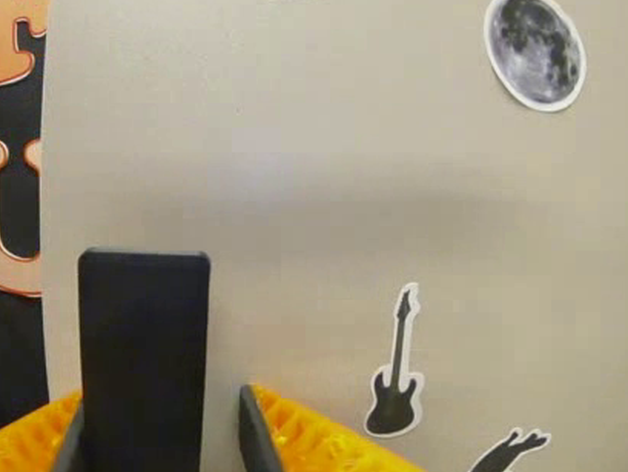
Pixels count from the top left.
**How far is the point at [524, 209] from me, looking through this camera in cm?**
16.1 cm, roughly.

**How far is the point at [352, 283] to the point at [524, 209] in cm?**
The distance is about 6.6 cm.

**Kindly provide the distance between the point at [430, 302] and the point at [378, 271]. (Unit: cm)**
Around 2.2 cm, point to point.

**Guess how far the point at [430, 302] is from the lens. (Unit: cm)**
It's about 15.9 cm away.

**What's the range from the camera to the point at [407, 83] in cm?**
Somewhere near 14.8 cm.

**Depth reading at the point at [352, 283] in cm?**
Estimated at 15.3 cm.

